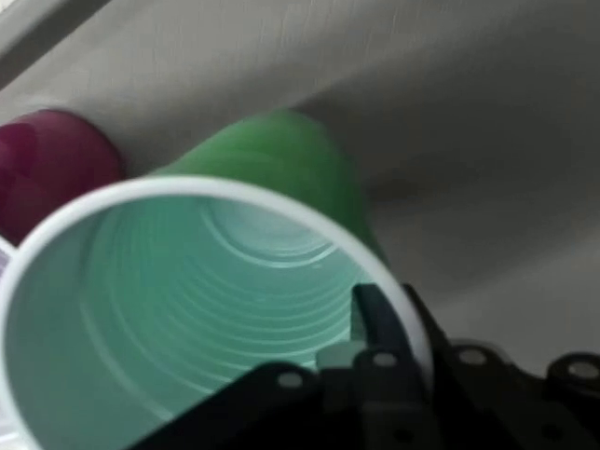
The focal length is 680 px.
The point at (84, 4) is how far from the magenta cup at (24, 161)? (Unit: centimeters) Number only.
7.1
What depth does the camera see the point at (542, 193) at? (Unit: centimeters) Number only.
29.8
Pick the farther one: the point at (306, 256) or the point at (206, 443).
point at (306, 256)
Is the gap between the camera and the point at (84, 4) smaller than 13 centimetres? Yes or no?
no
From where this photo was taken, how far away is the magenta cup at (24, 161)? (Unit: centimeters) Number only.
23.0
